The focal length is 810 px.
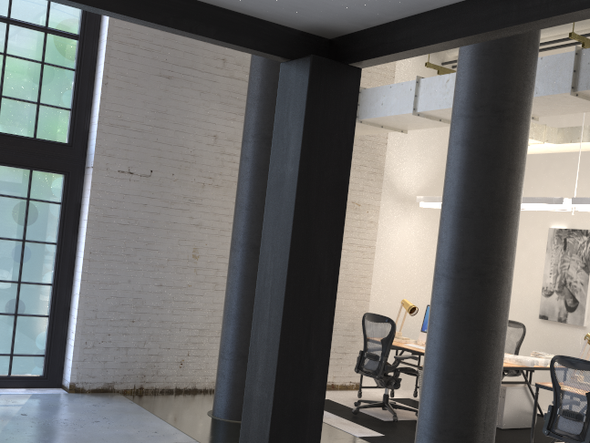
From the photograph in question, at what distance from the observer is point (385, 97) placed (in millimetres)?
7505

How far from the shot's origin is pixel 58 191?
8.52 metres

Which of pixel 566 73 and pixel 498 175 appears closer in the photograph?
pixel 498 175

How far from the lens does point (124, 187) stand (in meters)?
8.53

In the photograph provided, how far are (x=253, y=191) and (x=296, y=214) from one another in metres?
5.74

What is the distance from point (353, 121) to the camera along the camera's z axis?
2142 millimetres

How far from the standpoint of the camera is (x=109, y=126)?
8437mm

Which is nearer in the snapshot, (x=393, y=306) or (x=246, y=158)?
(x=246, y=158)

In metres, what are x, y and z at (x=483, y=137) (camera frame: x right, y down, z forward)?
(1.21, -0.54, 5.13)

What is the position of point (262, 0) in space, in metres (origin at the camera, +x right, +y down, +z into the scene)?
(-0.08, -0.53, 1.98)

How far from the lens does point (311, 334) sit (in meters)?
2.09

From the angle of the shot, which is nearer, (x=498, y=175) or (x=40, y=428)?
(x=498, y=175)

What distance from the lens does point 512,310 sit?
10.7 metres

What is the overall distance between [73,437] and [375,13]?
548 centimetres

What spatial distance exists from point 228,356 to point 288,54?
5875mm

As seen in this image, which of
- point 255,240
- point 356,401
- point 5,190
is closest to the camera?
point 255,240

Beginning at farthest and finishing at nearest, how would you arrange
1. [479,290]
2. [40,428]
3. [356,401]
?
[356,401] > [40,428] > [479,290]

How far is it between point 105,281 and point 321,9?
6.85 meters

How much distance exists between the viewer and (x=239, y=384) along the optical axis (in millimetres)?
7706

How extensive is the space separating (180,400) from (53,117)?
3169 millimetres

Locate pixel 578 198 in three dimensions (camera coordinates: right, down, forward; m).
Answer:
(2.82, -0.23, 7.88)

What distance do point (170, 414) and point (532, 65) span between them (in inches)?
184

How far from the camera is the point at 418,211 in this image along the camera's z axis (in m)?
10.5
